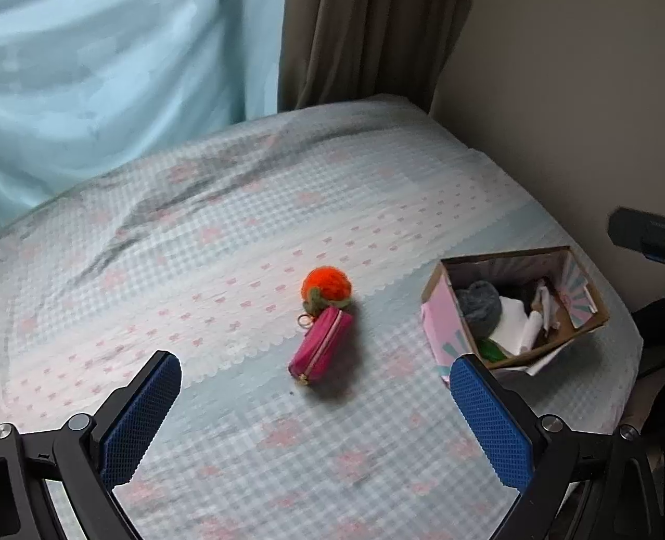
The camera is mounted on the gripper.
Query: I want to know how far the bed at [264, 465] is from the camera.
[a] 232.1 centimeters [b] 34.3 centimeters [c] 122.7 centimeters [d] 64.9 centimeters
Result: [b] 34.3 centimeters
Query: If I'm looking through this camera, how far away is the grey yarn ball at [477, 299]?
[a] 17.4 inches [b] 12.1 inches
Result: [a] 17.4 inches
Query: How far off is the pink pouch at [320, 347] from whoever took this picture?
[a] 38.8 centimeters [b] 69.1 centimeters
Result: [a] 38.8 centimeters
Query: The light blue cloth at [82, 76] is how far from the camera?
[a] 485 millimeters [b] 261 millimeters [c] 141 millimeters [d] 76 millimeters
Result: [a] 485 millimeters
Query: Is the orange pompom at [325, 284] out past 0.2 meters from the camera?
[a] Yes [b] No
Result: [a] Yes
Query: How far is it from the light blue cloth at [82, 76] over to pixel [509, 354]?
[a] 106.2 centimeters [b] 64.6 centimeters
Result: [a] 106.2 centimeters
